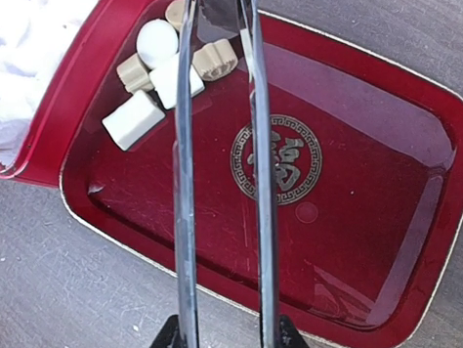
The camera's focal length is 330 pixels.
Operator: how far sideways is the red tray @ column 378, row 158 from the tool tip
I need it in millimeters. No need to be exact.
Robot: 94 millimetres to the right.
